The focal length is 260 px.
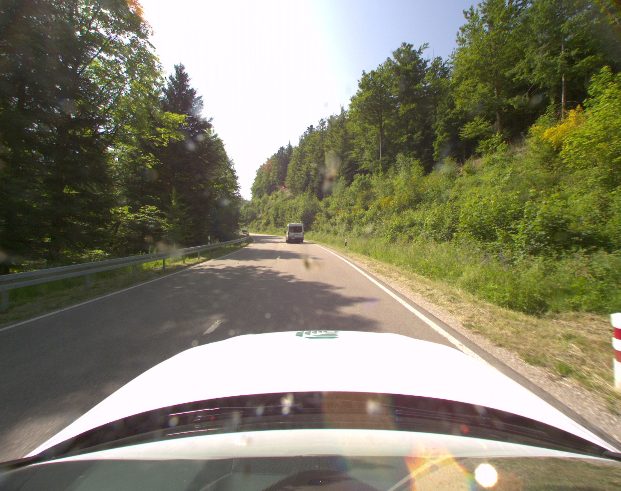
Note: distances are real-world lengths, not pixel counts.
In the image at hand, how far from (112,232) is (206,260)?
5.24 m

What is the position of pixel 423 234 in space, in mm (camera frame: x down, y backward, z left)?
(-665, -16020, -6887)

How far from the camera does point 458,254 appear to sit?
30.2 feet

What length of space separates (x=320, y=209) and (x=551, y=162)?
4873 centimetres

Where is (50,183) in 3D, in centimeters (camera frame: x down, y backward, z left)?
(-290, -1244, 1214)

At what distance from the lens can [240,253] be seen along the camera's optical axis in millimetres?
19120

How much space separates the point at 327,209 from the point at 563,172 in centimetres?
4007

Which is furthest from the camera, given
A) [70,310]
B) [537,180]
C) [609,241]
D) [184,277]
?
[537,180]

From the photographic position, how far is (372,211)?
1220 inches

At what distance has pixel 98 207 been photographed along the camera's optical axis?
12.8 m

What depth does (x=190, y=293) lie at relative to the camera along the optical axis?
6967mm

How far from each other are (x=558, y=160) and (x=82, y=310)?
22.2 meters

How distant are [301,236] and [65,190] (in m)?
21.4

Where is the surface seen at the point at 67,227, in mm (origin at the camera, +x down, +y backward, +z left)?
(-809, -12132, 10991)

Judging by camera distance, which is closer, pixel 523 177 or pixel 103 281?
pixel 103 281

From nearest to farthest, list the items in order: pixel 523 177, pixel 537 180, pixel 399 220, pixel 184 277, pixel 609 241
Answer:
pixel 609 241, pixel 184 277, pixel 537 180, pixel 523 177, pixel 399 220

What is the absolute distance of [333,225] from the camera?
43447mm

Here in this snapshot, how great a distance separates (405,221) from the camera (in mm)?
20727

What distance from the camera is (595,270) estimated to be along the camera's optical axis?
5.57 metres

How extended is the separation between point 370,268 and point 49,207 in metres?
14.7

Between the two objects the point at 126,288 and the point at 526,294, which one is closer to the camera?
the point at 526,294

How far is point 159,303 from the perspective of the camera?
6146mm

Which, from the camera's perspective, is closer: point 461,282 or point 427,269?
point 461,282
